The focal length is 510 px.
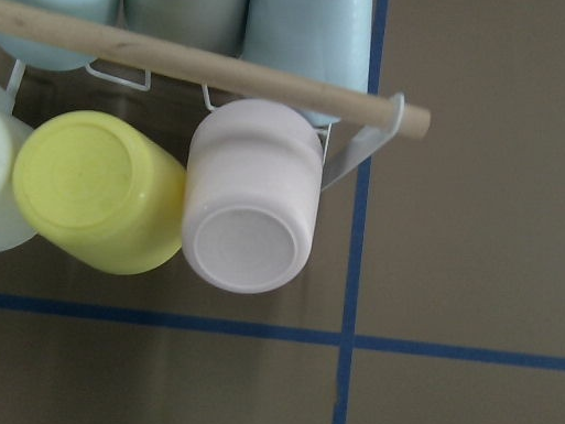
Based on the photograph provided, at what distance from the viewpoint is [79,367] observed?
13.62 inches

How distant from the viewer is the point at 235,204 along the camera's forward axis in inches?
8.22

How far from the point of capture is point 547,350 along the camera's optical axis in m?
0.399

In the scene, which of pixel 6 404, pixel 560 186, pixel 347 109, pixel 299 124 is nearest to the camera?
pixel 347 109

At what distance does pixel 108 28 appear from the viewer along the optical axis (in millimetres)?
199

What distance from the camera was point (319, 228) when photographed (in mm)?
382

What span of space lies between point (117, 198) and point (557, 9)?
419 mm

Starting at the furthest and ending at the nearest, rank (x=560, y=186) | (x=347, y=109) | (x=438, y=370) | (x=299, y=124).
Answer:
(x=560, y=186) → (x=438, y=370) → (x=299, y=124) → (x=347, y=109)

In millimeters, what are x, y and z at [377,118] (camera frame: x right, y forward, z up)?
(40, 214, 39)

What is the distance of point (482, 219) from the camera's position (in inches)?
15.89

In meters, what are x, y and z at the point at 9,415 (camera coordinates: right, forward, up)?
(-0.181, 0.336, -0.135)

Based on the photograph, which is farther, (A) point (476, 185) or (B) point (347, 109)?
(A) point (476, 185)

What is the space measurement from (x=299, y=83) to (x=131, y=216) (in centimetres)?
8.8

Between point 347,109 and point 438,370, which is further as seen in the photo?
point 438,370

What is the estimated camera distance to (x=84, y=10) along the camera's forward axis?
0.225 metres

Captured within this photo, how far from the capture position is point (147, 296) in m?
0.358

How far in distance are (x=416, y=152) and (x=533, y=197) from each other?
10.2 cm

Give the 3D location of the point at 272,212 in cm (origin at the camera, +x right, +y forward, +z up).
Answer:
(-0.4, 21.0, 0.0)

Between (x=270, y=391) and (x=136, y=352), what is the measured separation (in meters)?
0.098

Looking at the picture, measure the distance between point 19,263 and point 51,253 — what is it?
2.2 centimetres

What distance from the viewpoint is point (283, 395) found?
0.365 meters

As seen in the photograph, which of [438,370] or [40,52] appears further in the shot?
[438,370]

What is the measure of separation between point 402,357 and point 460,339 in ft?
0.157
